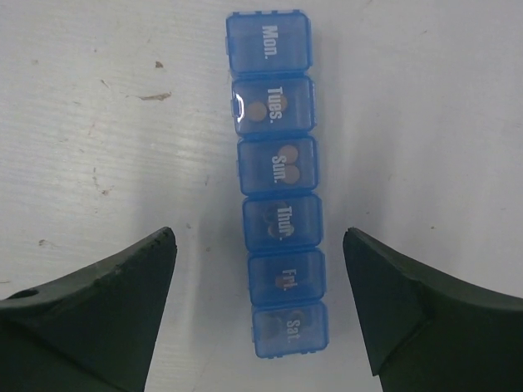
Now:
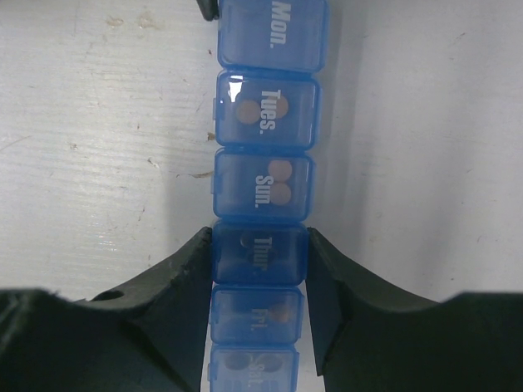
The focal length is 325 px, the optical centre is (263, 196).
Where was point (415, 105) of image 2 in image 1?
[333, 53]
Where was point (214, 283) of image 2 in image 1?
moved
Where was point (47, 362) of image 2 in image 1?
on the gripper
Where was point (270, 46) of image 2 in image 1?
moved
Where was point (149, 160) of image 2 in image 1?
[102, 81]
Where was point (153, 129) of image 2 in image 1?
[108, 54]
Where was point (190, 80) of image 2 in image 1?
[143, 16]
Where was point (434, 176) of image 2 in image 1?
[350, 115]
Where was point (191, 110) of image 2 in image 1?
[143, 41]
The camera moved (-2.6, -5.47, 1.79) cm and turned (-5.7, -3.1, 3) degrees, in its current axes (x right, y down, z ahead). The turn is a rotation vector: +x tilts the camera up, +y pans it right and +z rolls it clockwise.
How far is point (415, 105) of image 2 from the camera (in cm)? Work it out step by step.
Match in image 1: (333, 53)
Lens distortion: small
Without the rotation = (333, 53) rotated by (5.7, 3.1, -3) degrees = (347, 6)
Parallax in y = 6 - 105 = -99 px
Pixels from centre = 6 - 196 = -190 px
Depth = (focal length · move down - pixels from centre · move ahead) / parallax = (325 · (-5.47) - (-190) · 1.79) / (-99) = (-1777.75 - (-340.1)) / (-99) = -1437.65 / (-99) = 14.5 cm
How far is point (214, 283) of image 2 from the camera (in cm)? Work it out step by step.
Match in image 1: it moved, so can't triangulate
Estimated depth ≈ 13.6 cm
